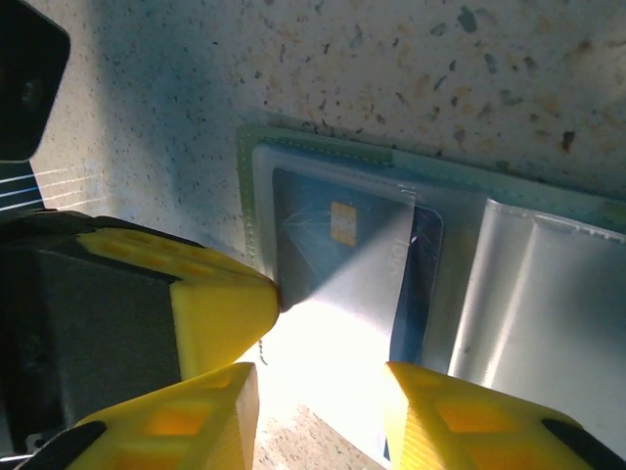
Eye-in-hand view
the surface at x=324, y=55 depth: 100 millimeters
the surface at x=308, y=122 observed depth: 112 millimeters
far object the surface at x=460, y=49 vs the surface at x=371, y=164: The surface at x=371, y=164
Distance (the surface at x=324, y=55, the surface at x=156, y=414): 91 millimeters
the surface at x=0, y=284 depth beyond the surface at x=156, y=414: 26 millimeters
